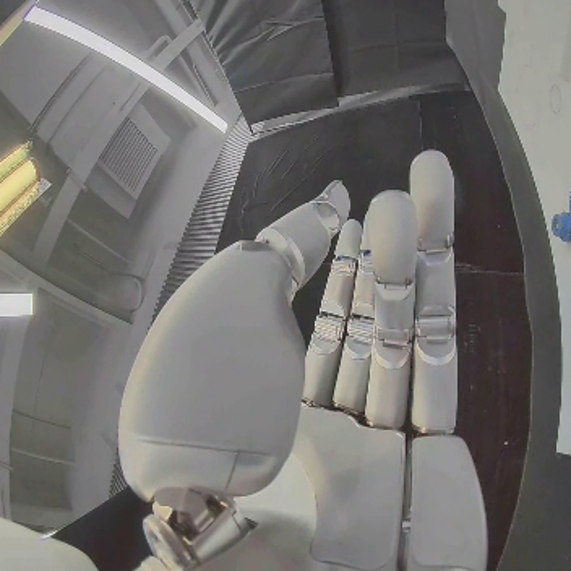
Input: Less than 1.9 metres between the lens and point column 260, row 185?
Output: yes
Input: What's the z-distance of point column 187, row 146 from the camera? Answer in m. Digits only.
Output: 2.02
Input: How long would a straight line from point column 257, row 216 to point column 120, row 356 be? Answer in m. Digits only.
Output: 1.54
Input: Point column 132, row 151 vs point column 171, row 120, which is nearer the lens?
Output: point column 132, row 151
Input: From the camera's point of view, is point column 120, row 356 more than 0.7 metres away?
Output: yes
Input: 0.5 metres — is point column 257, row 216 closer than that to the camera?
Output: no
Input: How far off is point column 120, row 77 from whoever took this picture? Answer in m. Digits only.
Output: 1.28
